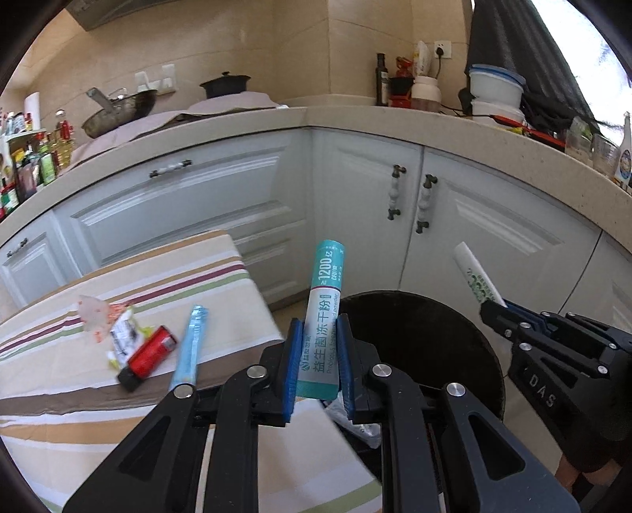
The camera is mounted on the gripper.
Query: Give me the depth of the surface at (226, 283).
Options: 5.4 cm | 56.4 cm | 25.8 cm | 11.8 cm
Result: 25.8 cm
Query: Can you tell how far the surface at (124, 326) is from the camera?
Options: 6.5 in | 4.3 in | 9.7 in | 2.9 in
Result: 6.5 in
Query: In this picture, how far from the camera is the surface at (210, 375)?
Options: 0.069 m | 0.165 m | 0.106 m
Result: 0.165 m
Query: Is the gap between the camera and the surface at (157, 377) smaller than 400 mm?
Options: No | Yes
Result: Yes
